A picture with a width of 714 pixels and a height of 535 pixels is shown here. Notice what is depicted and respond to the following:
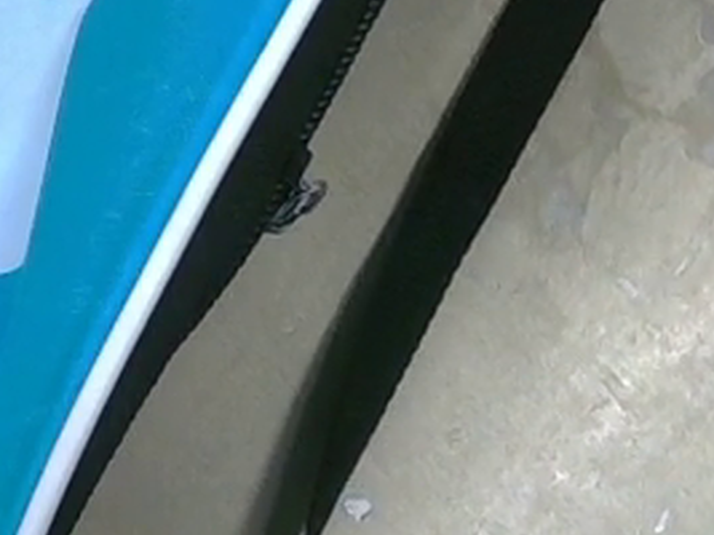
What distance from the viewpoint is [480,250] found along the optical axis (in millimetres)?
276

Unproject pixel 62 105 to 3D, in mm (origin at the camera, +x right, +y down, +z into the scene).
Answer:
(-38, -21, 148)

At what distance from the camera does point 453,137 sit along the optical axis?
0.915 ft

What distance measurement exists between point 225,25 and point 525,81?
6.10 inches

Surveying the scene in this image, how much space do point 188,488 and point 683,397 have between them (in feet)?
0.370

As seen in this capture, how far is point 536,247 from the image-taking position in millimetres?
279

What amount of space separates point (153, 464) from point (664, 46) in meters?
0.150

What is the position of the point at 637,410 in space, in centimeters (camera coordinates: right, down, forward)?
(6.1, 3.3, 27.7)

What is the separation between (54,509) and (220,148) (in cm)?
4.4

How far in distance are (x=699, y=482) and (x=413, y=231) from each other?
0.085 meters

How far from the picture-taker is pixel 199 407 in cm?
25.8

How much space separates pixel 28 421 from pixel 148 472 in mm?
128

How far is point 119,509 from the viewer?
25.1 cm

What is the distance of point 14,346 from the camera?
135 millimetres

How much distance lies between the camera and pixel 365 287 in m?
0.270

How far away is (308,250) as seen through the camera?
268 millimetres

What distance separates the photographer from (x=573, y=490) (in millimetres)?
271

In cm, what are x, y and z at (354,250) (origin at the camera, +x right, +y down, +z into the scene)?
(-0.2, -0.4, 27.0)
